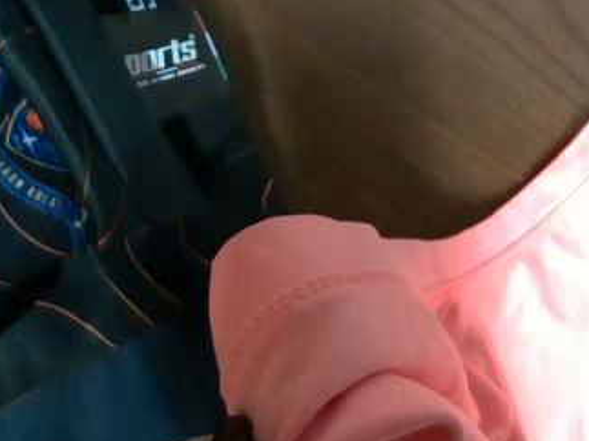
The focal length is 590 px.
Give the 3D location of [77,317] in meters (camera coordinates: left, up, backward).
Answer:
(0.060, -0.027, -0.161)

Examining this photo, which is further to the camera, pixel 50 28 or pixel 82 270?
pixel 82 270

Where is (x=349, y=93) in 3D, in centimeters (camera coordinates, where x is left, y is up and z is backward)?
(-2.4, 5.6, -26.5)

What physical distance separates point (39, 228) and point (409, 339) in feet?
0.290

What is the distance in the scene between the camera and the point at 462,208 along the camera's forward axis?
266mm

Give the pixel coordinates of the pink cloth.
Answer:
[327,401]

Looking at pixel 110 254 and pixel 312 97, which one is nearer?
pixel 110 254

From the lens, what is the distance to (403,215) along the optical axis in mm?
258

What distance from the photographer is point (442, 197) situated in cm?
26.5

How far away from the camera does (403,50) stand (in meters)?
0.277

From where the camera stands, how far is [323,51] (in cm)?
26.7

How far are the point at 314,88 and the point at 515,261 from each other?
11.6 cm

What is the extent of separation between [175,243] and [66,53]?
6.3 centimetres

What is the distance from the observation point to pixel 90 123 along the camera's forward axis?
13.9 cm

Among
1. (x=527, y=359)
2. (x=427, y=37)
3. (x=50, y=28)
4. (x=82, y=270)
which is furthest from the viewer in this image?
(x=427, y=37)

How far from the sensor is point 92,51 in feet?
0.459

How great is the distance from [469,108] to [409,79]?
0.031m

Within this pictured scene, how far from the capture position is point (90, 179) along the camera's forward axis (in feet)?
0.455
